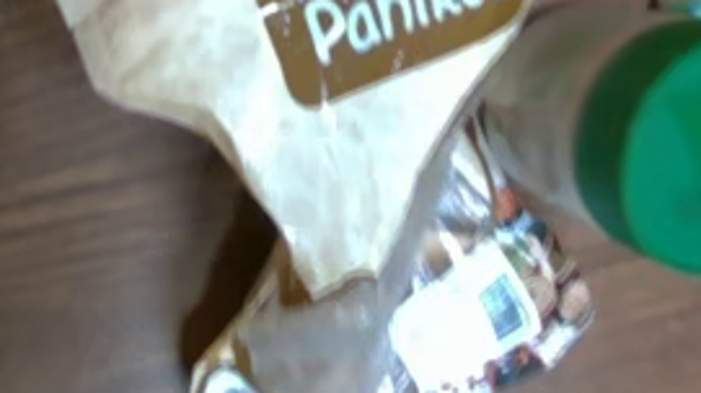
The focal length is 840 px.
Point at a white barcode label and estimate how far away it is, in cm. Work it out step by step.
Location: (466, 316)
Edges: (408, 368), (521, 282)
Apparent span = √((521 − 408)² + (368 − 282)²) = 142 px
Real span ≈ 4.8 cm
Depth = focal length × real span / apparent span = 840 × 4.8 / 142 = 28.4 cm
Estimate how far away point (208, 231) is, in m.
0.275
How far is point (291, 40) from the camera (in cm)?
18.6
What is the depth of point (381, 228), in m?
0.212
